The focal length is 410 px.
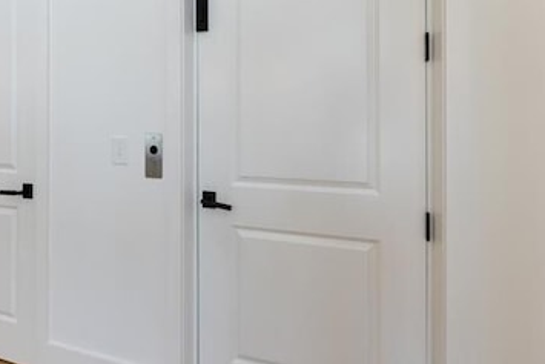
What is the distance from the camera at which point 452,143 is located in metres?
1.37

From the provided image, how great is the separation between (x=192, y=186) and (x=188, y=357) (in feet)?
2.37

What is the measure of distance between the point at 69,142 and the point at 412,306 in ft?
5.17

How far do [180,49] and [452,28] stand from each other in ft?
3.21

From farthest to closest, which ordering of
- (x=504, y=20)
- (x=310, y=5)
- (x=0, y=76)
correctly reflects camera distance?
(x=0, y=76) > (x=310, y=5) > (x=504, y=20)

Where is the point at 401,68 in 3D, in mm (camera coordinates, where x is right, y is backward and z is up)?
(453, -1519, 420)

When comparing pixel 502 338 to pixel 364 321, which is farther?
pixel 364 321

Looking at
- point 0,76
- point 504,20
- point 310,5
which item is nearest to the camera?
point 504,20

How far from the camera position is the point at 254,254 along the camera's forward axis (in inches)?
69.5

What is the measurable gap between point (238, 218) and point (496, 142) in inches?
37.8

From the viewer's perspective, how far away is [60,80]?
1763mm

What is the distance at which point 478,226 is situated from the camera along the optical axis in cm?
140

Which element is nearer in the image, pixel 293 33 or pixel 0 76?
pixel 293 33

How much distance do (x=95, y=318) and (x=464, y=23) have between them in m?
1.88

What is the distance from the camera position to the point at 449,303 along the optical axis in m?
1.45

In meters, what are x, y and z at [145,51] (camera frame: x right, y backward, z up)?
(-0.55, -1.64, 0.56)

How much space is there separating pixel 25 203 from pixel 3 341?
734 millimetres

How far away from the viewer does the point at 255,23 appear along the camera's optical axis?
1617 mm

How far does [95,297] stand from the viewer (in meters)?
1.86

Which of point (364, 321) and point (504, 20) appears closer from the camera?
point (504, 20)

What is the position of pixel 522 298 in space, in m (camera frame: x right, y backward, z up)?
(0.73, -1.41, -0.33)

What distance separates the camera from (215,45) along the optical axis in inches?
65.8

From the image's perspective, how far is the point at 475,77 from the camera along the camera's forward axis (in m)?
1.33
